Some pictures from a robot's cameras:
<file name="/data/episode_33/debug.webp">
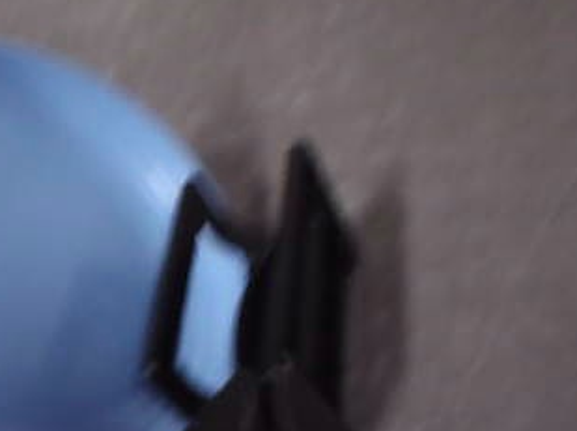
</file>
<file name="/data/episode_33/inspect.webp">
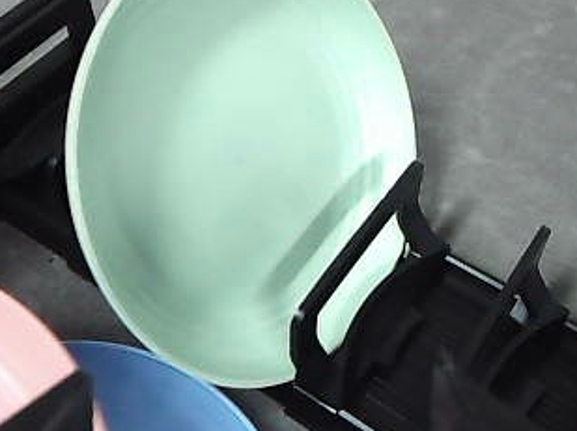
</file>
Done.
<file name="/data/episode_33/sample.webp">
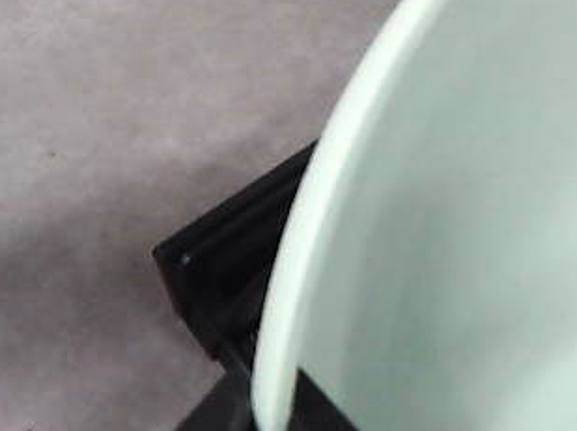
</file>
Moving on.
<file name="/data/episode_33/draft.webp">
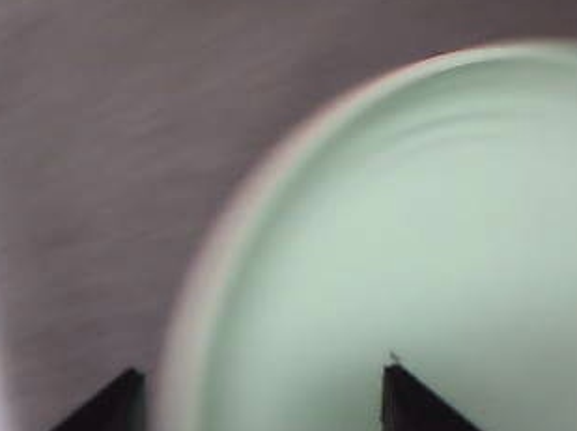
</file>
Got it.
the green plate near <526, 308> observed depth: 25.5 cm
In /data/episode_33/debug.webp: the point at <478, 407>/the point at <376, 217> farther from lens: the point at <376, 217>
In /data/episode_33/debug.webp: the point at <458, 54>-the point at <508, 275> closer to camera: the point at <508, 275>
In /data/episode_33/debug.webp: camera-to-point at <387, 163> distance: 44.3 cm
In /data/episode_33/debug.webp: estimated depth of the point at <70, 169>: 38.7 cm
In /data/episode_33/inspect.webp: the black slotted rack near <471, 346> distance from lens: 33.5 cm
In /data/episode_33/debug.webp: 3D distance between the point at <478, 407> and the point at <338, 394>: 5.5 cm
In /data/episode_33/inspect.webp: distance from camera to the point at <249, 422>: 36.2 cm
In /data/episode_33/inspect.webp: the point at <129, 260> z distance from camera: 33.5 cm
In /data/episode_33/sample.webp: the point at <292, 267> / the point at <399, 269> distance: 4.6 cm
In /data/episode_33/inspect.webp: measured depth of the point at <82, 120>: 30.7 cm
